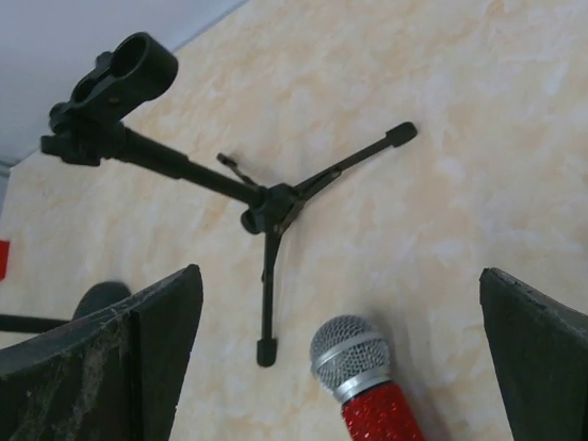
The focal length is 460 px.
Could you estimate how far the surface at (377, 170) is from the camera?
about 35.1 centimeters
How far does the surface at (216, 348) lie from the point of view of this shot?
about 41.7 centimeters
The surface at (250, 245) nearer to the lens than the surface at (21, 381)?
no
From where this photo was taken, how far away is the surface at (219, 32)?
about 55.9 centimeters
which of the surface at (162, 268) and the surface at (363, 218) does the camera see from farther away
the surface at (162, 268)
